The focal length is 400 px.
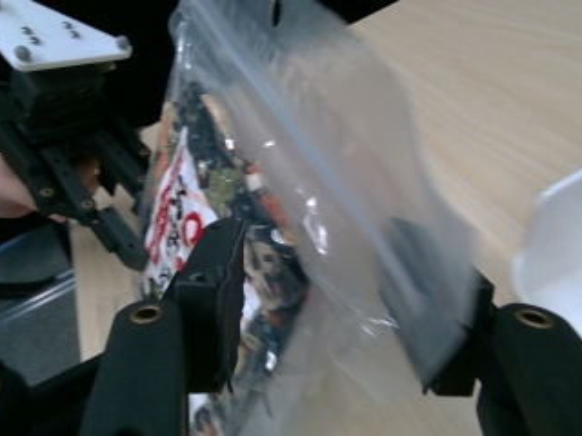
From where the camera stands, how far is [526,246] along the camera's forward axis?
0.193 m

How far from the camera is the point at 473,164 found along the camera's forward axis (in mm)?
308

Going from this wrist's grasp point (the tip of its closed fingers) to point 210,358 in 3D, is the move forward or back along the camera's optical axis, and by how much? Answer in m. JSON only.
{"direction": "back", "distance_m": 0.043}

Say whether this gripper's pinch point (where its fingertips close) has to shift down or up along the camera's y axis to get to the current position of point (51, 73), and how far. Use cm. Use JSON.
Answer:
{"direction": "up", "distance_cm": 8.7}

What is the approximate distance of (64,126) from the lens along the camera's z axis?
0.243 metres

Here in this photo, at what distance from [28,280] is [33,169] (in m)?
1.306

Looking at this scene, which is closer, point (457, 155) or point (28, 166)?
point (28, 166)

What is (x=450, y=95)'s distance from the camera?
0.364 m

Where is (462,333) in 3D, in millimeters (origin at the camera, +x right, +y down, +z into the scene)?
(31, 21, 72)

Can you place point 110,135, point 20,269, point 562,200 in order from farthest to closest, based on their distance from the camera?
point 20,269 → point 110,135 → point 562,200

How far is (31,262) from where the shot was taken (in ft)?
4.361

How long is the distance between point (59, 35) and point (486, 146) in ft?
0.991

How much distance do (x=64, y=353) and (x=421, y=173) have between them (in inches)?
46.38

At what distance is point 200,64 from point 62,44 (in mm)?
85

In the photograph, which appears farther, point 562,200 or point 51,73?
point 51,73

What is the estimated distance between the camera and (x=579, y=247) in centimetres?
21.6

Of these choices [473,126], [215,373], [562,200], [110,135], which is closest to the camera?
[215,373]

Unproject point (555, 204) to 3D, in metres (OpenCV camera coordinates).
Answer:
(0.117, -0.006, 0.178)

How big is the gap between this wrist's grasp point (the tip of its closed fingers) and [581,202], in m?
0.147

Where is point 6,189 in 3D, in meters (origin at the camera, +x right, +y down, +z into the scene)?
(-0.192, -0.019, 0.258)

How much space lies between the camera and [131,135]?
0.885ft

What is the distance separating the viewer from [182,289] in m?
0.068

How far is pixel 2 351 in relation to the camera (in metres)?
1.169

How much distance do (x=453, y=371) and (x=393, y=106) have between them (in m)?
0.315

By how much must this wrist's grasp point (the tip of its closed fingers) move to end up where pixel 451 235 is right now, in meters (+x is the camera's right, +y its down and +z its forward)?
(0.102, 0.005, 0.153)

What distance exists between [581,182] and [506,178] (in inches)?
4.85

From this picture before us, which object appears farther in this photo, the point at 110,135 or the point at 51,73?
the point at 110,135
